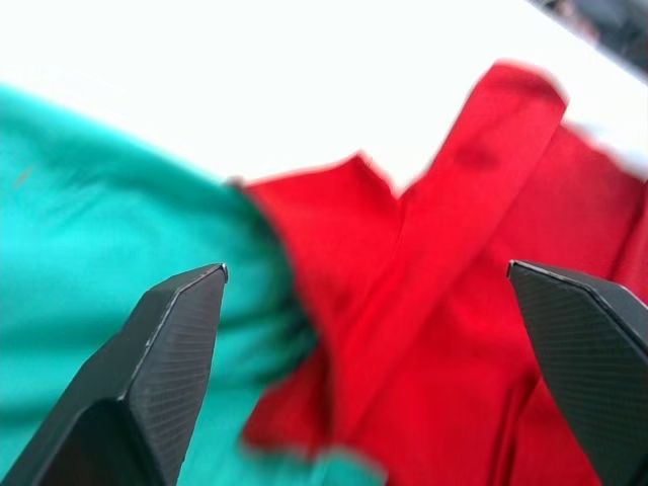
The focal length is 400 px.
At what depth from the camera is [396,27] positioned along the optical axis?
379mm

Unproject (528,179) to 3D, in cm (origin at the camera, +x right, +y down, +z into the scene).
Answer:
(14.8, -4.5, 28.7)

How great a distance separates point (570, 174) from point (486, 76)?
12.1 centimetres

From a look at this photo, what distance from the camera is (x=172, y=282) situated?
0.082 metres

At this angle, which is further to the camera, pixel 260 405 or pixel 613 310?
pixel 260 405

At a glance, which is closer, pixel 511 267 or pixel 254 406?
pixel 511 267

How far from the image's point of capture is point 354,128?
0.948 ft

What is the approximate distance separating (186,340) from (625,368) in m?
0.076

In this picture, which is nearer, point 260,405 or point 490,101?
point 260,405

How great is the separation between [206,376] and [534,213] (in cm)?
26.2

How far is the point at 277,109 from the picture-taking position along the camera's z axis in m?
0.278

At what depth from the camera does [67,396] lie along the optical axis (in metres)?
0.057

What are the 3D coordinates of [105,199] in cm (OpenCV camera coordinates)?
(-10.2, -2.0, 18.5)

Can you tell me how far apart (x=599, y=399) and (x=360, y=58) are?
0.326 meters

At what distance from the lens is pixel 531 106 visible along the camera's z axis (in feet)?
1.124

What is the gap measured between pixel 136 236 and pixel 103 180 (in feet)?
0.133

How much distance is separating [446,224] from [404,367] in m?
0.088

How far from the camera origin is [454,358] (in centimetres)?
19.8

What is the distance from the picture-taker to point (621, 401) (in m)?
0.064

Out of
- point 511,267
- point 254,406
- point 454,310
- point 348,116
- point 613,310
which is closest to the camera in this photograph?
point 613,310

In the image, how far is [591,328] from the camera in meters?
0.070

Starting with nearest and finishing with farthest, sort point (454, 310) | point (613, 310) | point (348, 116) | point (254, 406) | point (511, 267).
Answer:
point (613, 310)
point (511, 267)
point (254, 406)
point (454, 310)
point (348, 116)

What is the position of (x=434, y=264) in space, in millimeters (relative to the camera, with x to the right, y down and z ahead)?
(58, 12, 211)
